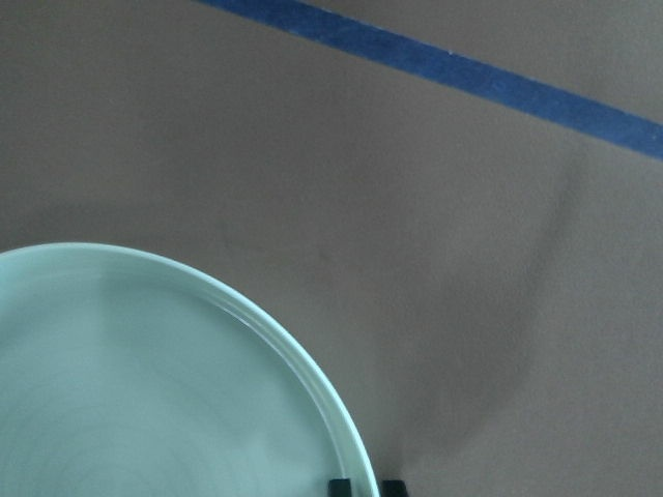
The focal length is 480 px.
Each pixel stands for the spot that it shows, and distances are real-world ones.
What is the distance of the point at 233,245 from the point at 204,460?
0.071 metres

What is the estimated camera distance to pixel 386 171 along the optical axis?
0.506ft

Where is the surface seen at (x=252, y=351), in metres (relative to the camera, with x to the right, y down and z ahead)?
(-0.026, 0.033, 0.159)

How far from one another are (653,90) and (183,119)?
14.8 cm

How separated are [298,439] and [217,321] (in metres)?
0.047

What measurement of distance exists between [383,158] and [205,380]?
93 millimetres

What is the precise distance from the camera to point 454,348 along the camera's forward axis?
15.3cm

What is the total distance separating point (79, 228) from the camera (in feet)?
0.543

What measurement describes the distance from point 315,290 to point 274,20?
0.293ft

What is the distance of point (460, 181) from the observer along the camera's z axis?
152mm

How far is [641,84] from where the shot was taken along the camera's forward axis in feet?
0.477

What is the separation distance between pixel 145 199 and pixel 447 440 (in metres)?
0.127

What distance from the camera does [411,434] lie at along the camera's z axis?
6.12 inches

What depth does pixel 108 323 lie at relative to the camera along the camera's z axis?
0.530ft

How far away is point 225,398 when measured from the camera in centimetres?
15.9

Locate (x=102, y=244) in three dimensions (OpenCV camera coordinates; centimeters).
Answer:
(-7.7, -0.2, 16.2)

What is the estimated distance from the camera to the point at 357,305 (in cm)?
15.6

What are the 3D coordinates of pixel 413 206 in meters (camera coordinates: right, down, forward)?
(0.026, -0.014, 0.154)
